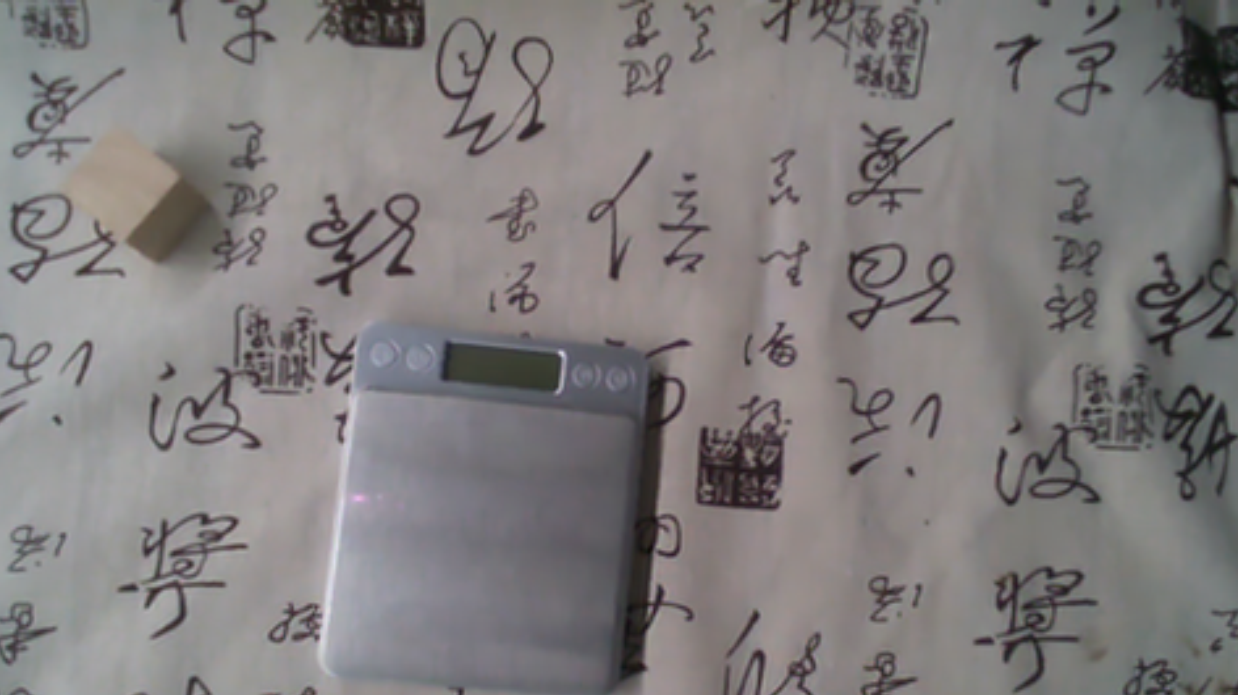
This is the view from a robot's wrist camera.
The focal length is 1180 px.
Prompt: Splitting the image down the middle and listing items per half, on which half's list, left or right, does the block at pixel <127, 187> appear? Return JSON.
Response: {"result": "left"}

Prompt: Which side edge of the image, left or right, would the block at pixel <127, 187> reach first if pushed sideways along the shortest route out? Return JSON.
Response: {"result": "left"}

